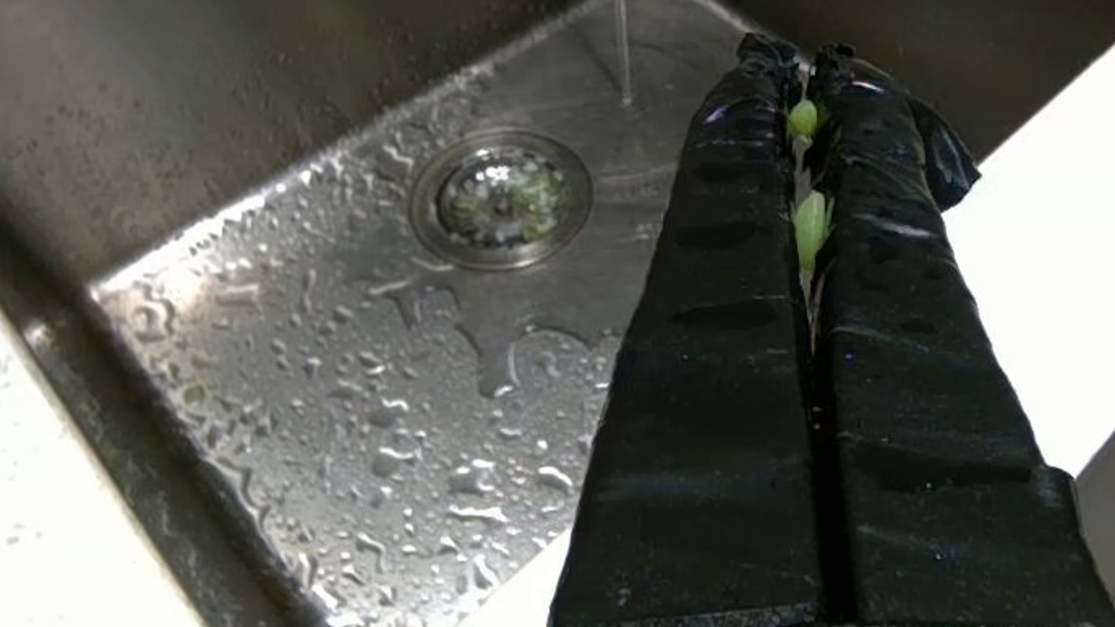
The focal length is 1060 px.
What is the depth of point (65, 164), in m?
0.574
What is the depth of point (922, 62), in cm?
69.6
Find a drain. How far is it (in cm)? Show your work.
Location: (503, 193)
Edge pixels: (410, 200), (590, 200)
Span in the image = 590 - 410 = 180 px
Physical span ≈ 11.7 cm
Depth = focal length × physical span / span in the image = 1060 × 11.7 / 180 = 68.9 cm
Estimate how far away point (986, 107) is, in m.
0.675
